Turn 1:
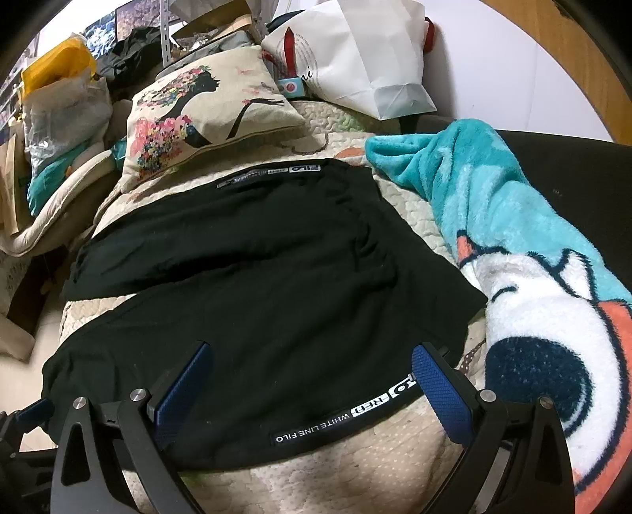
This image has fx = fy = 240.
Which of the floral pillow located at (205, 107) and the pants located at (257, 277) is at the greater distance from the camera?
The floral pillow.
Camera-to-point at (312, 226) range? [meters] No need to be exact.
Around 0.29 m.
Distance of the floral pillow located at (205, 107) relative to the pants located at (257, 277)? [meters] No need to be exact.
Around 0.36 m.
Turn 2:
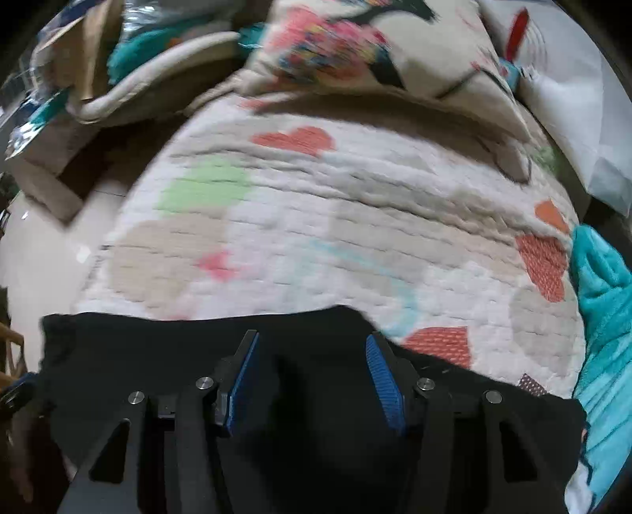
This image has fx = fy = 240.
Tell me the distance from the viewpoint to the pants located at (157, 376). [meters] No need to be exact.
Around 0.13 m.
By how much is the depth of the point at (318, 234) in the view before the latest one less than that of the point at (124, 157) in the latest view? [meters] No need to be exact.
0.50 m.
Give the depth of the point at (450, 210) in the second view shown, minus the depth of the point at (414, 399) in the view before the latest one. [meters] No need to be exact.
0.04 m.
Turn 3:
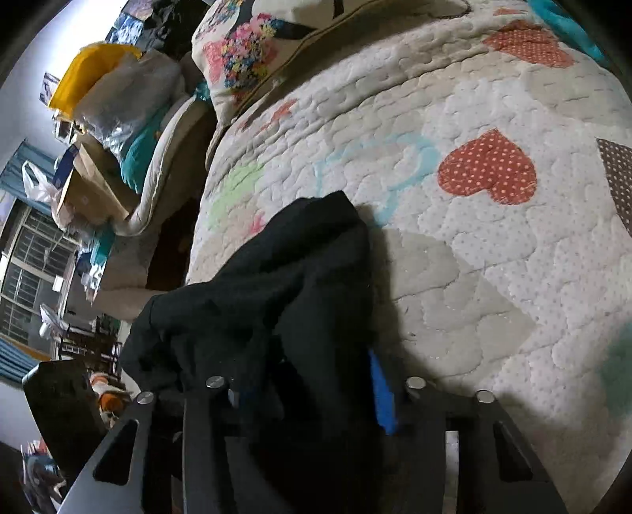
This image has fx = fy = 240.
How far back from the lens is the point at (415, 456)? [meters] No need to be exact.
Around 0.04 m.
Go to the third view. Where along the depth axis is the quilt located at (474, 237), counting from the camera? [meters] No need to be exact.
Around 0.11 m.
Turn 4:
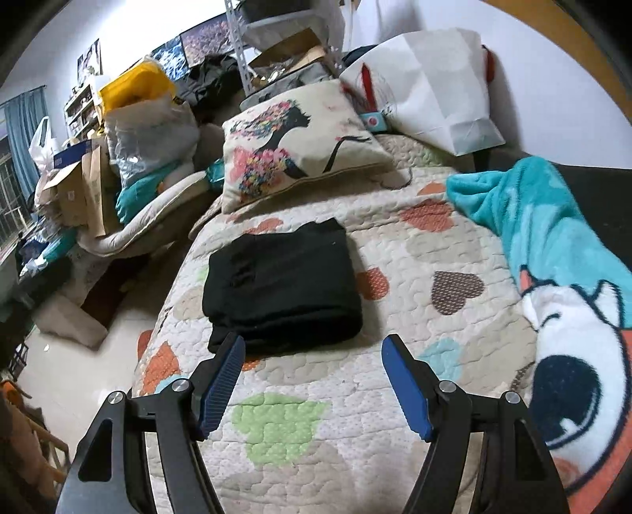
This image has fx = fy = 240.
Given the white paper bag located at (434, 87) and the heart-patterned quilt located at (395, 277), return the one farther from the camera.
The white paper bag.
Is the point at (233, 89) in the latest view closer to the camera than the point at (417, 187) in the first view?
No.
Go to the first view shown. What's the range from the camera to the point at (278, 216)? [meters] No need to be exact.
Around 0.30 m.
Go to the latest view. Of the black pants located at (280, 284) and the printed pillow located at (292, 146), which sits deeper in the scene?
The printed pillow.
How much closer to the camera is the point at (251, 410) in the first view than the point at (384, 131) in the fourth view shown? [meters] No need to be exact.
0.44 m.
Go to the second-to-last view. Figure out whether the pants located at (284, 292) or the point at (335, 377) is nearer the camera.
The point at (335, 377).
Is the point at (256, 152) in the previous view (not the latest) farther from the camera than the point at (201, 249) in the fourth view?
No.
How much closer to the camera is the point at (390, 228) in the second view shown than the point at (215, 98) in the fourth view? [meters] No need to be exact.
0.63 m.
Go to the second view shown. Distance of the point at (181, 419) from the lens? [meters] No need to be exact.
Around 0.05 m.
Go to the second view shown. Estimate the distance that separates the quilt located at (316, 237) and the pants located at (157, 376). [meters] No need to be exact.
Around 0.16 m.
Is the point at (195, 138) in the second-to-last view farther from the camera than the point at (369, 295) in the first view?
Yes.
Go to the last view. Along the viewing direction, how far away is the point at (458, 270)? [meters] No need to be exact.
Around 0.30 m.
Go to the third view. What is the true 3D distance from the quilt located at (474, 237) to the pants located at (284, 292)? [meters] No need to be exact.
Around 0.11 m.
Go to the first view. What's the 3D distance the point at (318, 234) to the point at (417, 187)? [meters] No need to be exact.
Around 0.18 m.
